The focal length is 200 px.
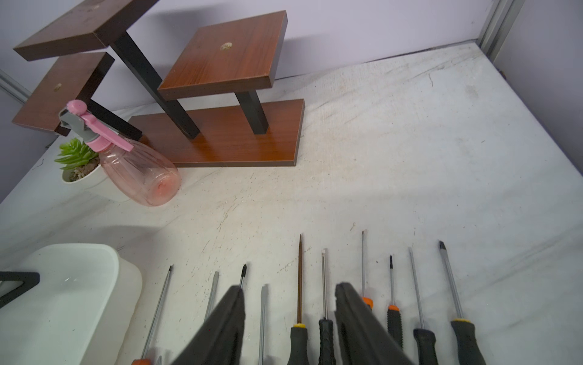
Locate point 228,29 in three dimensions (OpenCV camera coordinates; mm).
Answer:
(-91, -215, 314)

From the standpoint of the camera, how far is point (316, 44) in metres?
0.450

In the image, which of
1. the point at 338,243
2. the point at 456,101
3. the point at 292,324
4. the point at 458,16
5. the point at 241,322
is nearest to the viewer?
the point at 241,322

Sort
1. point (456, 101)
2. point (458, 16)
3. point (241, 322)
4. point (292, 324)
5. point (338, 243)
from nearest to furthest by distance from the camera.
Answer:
point (241, 322), point (292, 324), point (338, 243), point (456, 101), point (458, 16)

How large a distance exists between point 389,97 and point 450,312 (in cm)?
33.1

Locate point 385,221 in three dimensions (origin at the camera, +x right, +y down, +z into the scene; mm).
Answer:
(130, 52, 273)

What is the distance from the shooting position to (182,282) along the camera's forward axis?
11.57 inches

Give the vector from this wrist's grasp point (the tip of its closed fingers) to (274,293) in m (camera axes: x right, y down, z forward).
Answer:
(-0.017, 0.083, 0.163)

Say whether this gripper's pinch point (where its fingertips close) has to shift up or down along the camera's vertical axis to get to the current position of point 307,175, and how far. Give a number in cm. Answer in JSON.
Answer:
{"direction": "up", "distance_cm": 5.7}

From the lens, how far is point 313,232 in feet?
0.946

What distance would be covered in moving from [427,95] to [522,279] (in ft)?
0.948

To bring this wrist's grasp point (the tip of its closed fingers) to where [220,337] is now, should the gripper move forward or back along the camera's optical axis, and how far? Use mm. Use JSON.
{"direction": "back", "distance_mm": 30}

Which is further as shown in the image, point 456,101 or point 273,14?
point 456,101

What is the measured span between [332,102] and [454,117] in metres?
0.210

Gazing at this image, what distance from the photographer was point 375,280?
24.0 centimetres

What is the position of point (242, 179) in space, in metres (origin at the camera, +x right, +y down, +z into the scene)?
(-0.082, 0.001, 0.371)

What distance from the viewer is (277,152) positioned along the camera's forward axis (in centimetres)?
36.5

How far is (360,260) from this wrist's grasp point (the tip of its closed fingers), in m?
0.189

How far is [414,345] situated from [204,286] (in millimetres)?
256

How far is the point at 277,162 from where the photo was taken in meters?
0.358

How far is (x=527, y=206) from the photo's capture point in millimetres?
243

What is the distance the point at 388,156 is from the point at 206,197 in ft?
1.043

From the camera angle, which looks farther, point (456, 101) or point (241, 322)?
point (456, 101)

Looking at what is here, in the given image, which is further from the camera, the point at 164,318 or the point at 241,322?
the point at 164,318

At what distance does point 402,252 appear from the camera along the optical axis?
0.816 feet

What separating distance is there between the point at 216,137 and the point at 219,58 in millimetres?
181

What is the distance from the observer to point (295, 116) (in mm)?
403
